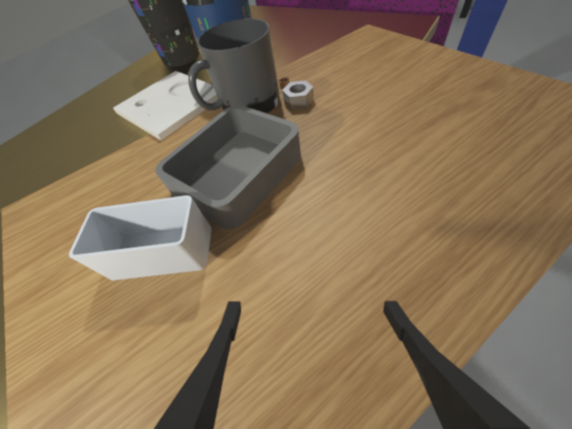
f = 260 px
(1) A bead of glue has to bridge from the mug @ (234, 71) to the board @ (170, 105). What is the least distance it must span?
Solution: 0.3 inches
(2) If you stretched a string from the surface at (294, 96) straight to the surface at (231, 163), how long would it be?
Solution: 5.3 inches
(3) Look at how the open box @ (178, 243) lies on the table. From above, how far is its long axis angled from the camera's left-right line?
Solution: 4 degrees
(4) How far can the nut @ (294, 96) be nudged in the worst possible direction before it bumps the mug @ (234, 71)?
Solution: 0.3 inches
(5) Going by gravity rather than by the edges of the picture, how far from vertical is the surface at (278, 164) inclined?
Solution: 0 degrees
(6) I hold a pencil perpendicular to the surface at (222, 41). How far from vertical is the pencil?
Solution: 90 degrees
